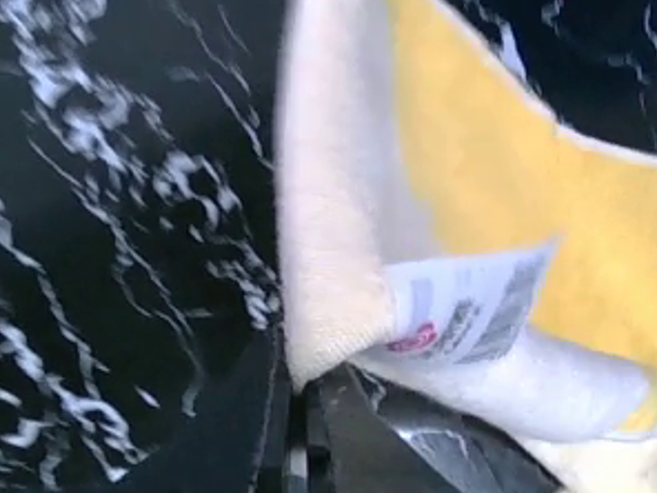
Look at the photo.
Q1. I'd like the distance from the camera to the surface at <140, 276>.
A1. ~43.7 centimetres.

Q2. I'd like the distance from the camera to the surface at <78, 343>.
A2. ~42.8 centimetres.

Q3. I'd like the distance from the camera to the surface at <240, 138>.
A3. ~45.6 centimetres.

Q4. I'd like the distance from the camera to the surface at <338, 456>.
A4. ~9.0 centimetres.

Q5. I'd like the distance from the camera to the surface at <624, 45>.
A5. ~48.4 centimetres.

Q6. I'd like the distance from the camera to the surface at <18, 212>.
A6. ~43.9 centimetres.

